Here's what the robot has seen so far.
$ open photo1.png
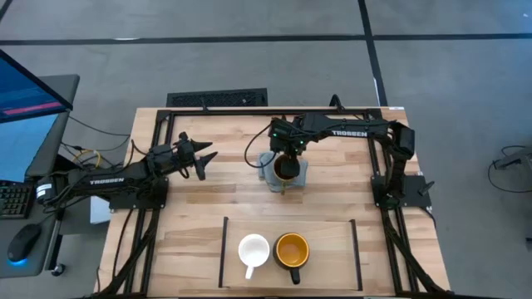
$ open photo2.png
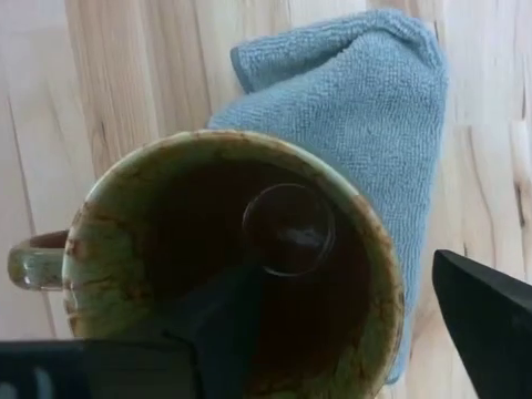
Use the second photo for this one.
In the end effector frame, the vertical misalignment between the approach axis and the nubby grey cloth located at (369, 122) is 2.8 centimeters up.
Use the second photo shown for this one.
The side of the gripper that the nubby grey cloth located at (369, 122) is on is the right.
